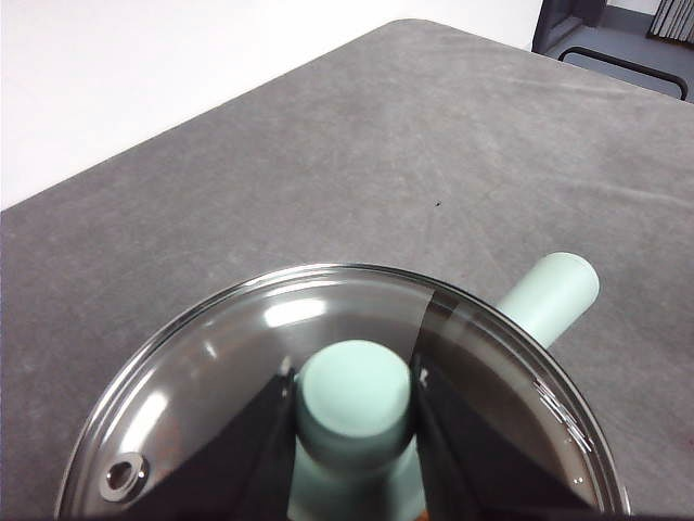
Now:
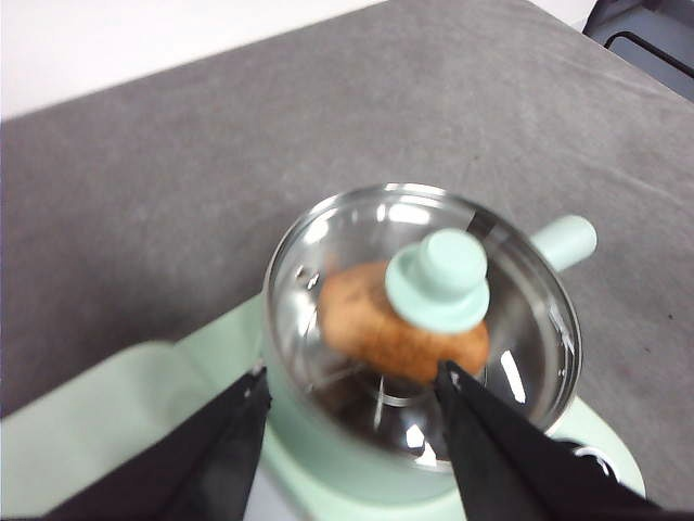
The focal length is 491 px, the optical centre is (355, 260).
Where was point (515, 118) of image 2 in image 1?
[474, 152]
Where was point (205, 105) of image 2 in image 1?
[110, 212]
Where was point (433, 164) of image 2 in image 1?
[389, 222]
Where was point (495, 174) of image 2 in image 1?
[464, 218]
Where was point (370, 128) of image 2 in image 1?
[309, 197]
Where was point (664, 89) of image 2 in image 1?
[631, 87]
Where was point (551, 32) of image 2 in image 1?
[494, 55]
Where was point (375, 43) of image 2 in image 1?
[304, 106]
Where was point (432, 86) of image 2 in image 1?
[374, 136]
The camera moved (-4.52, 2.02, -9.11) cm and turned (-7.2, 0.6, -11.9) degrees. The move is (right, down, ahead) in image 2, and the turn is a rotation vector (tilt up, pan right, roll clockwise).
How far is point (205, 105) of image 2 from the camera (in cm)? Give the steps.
Same point in image 1: (110, 212)
Lens distortion: small
With the camera's turn undone = (110, 212) rotated by (7.2, -0.6, 11.9) degrees = (119, 96)
Shift in x = 119 - 205 = -86 px
Pixels from centre = 119 - 355 = -236 px
Depth = (focal length × move right - pixels from centre × move ahead) / shift = (491 × (-4.52) - (-236) × (-9.11)) / (-86) = (-2219.32 - 2149.96) / (-86) = -4369.28 / (-86) = 50.8 cm
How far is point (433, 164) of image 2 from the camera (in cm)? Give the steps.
Same point in image 1: (389, 222)
Lens distortion: small
With the camera's turn undone = (389, 222) rotated by (7.2, -0.6, 11.9) degrees = (398, 167)
Shift in x = 398 - 433 = -35 px
Pixels from centre = 398 - 355 = 43 px
Depth = (focal length × move right - pixels from centre × move ahead) / shift = (491 × (-4.52) - 43 × (-9.11)) / (-35) = (-2219.32 - (-391.73)) / (-35) = -1827.59 / (-35) = 52.2 cm
